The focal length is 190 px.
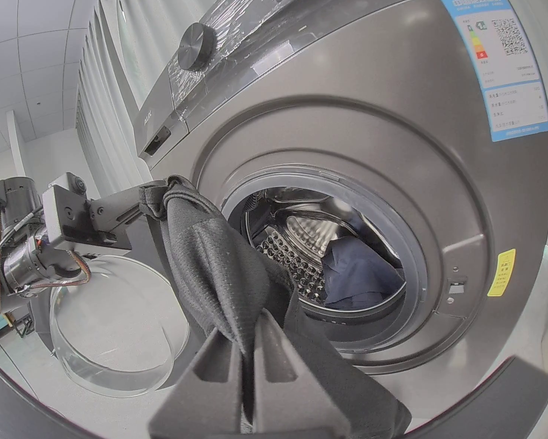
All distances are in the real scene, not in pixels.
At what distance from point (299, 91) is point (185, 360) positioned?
525 mm

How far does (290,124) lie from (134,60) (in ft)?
5.34

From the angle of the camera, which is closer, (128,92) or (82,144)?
(128,92)

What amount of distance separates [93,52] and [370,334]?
9.631ft

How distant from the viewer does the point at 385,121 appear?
133 millimetres

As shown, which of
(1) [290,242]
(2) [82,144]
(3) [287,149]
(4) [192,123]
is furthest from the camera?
(2) [82,144]

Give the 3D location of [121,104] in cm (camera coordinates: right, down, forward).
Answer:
(-132.5, -101.7, 119.7)

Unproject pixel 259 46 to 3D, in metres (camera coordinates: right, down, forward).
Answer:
(-0.008, -0.160, 0.139)

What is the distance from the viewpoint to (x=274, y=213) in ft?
2.10

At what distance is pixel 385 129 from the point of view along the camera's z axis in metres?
0.14

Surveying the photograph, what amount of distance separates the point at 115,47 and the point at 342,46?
6.670ft

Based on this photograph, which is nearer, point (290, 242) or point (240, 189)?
point (240, 189)

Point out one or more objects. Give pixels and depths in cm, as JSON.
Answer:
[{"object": "dark blue garment", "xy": [359, 272], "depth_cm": 39.5}]

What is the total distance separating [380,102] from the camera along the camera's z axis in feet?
0.41

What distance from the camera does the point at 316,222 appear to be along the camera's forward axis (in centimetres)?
57.2

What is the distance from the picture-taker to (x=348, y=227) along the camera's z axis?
1.664 ft

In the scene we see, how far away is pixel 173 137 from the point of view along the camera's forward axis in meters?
0.27

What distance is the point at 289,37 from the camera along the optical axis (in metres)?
0.12
